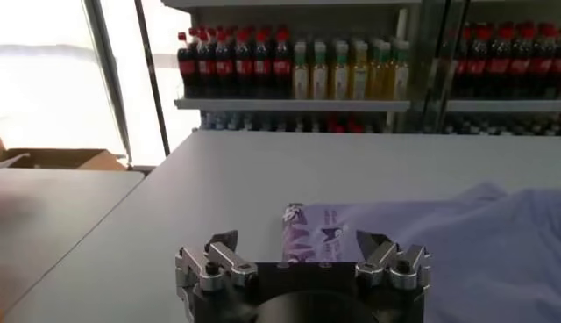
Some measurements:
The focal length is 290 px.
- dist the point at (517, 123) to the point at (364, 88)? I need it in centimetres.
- 76.3 cm.
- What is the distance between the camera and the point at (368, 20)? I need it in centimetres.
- 127.1 cm.
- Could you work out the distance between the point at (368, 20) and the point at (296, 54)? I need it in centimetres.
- 47.4 cm.
